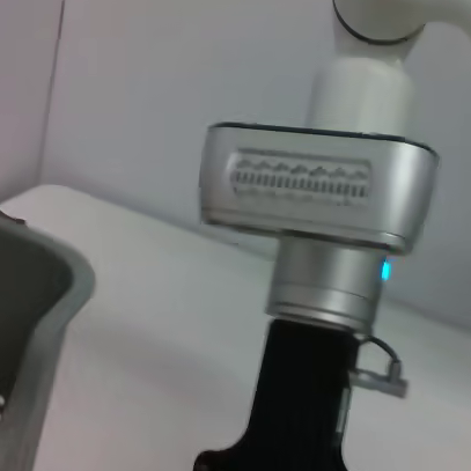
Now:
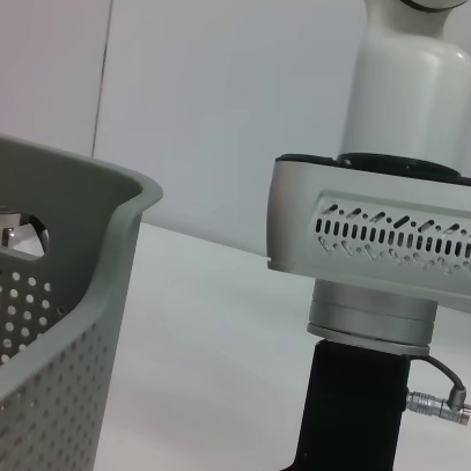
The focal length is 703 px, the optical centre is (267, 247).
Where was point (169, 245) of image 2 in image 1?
[128, 232]
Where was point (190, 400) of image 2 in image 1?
[131, 433]
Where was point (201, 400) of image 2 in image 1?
[142, 433]
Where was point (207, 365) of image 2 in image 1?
[153, 387]
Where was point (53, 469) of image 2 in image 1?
out of view
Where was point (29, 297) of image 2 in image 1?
out of view
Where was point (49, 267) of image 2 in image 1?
out of view
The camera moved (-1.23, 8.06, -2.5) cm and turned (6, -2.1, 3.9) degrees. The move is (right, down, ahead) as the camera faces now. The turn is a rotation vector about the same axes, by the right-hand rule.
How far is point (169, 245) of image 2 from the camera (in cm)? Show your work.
Same point in image 1: (128, 232)
Lens distortion: small
Corrected for the turn = (128, 232) rotated by (-6, 2.1, -3.9) degrees = (156, 314)
Parallax in y = 314 - 245 = 69 px
Pixels from centre = 314 - 247 = 67 px
Depth = (focal length * move down - pixels from centre * move ahead) / parallax = (703 * 8.06 - 67 * (-2.5)) / 69 = (5666.18 - (-167.5)) / 69 = 5833.68 / 69 = 84.5 cm
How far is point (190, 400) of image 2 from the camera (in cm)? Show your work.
Same point in image 1: (131, 433)
Lens distortion: small
Corrected for the turn = (131, 433) rotated by (-6, 2.1, -3.9) degrees = (169, 521)
Parallax in y = 521 - 400 = 121 px
Pixels from centre = 521 - 247 = 274 px
Depth = (focal length * move down - pixels from centre * move ahead) / parallax = (703 * 8.06 - 274 * (-2.5)) / 121 = (5666.18 - (-685)) / 121 = 6351.18 / 121 = 52.5 cm
